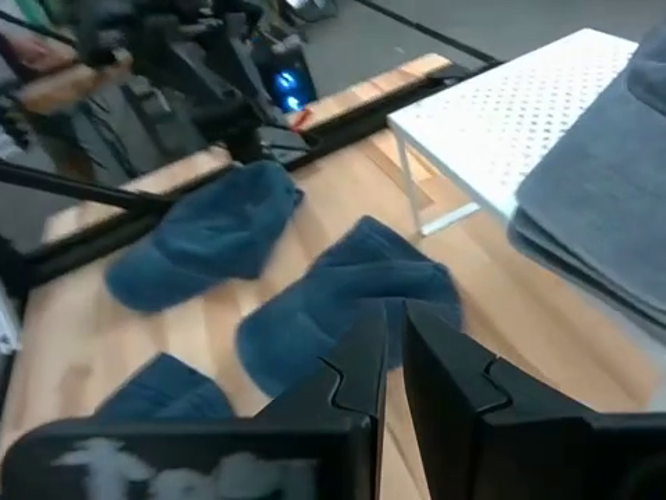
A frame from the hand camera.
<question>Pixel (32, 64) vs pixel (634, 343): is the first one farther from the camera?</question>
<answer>Yes.</answer>
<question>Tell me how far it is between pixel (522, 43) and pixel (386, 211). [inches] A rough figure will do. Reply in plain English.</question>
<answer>Straight line: 88 inches.</answer>
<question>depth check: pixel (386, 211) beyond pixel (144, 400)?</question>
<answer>Yes.</answer>
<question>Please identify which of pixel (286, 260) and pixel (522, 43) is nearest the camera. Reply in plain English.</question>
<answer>The closer one is pixel (286, 260).</answer>
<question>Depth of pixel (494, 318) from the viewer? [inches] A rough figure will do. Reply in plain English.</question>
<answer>I'd say 17 inches.</answer>
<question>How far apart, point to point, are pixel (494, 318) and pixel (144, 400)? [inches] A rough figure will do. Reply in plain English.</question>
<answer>About 13 inches, straight-line.</answer>
